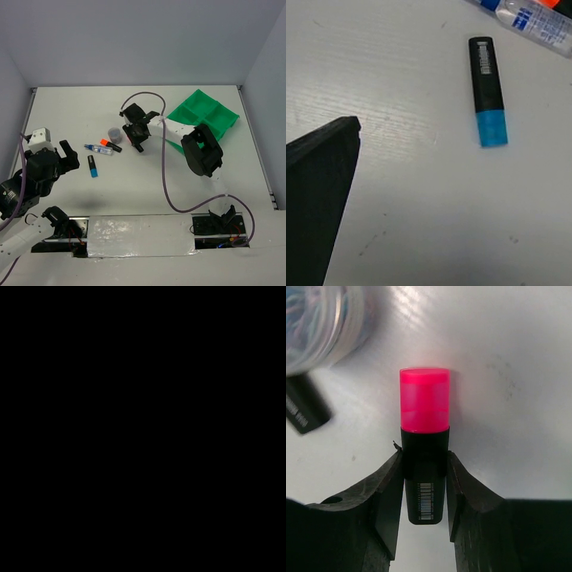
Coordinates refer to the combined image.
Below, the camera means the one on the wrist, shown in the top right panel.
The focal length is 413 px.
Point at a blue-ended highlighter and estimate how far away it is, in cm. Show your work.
Position in the image: (486, 90)
Edge pixels: (480, 37), (494, 145)
Apparent size = √((494 − 480)² + (145 − 37)²) = 109 px
Physical size ≈ 10.3 cm
Depth = focal length × physical size / apparent size = 413 × 10.3 / 109 = 39.0 cm
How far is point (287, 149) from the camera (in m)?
0.110
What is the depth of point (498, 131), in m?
0.377
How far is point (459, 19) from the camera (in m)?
0.406
